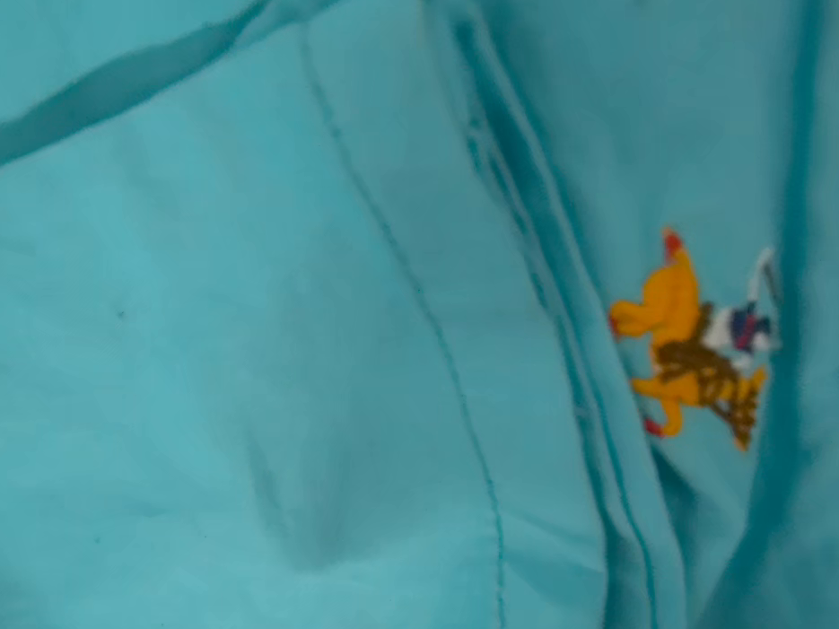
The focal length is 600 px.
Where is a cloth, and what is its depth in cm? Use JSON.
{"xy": [330, 345], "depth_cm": 9.1}
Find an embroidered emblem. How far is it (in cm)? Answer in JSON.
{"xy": [713, 342], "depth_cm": 7.5}
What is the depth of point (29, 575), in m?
0.122
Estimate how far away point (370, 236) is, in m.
0.083
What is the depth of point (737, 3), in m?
0.067
